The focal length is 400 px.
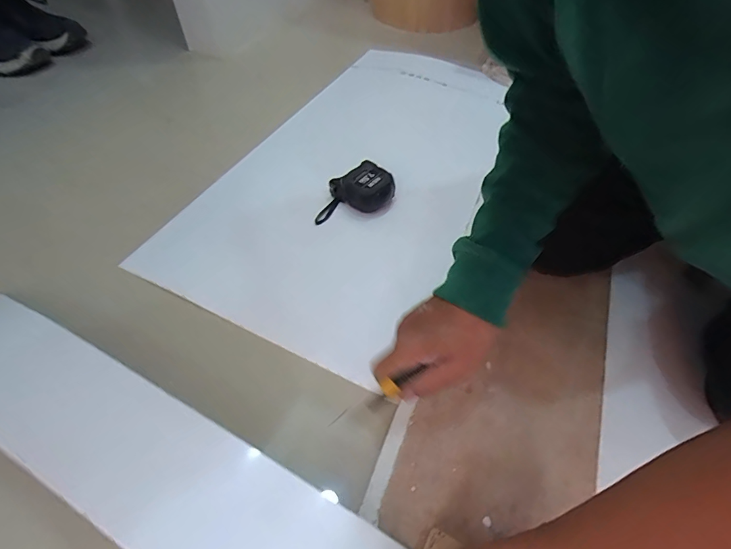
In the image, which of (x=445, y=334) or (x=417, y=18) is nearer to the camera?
(x=445, y=334)

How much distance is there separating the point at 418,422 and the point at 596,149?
0.31m

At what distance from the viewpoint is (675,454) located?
227mm

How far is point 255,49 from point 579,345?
3.536 ft

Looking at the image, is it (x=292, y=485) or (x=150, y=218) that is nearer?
(x=292, y=485)

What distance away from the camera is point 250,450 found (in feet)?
1.16

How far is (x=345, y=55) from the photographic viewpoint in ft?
4.61

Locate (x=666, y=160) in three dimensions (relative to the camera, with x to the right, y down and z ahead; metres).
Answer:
(0.165, -0.062, 0.218)

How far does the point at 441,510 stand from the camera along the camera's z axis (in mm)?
372

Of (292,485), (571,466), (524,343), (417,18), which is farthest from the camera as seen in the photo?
(417,18)

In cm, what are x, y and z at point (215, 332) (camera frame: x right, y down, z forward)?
(-18.8, 7.3, 49.9)

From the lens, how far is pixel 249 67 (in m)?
1.10

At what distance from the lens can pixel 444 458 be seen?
40.1 cm

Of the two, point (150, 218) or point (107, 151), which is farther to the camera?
point (150, 218)

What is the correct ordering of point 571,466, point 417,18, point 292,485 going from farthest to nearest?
point 417,18
point 571,466
point 292,485

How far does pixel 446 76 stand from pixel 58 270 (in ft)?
3.71

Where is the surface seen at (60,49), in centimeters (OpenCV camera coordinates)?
(-66.6, -49.1, 86.9)

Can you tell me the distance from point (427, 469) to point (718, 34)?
38.0 cm

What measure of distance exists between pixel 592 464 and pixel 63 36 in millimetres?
1249

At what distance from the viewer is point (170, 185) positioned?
1170mm

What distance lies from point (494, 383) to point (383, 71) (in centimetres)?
72.8

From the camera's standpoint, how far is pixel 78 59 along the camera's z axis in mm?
876

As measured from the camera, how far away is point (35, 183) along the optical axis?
91.4 centimetres
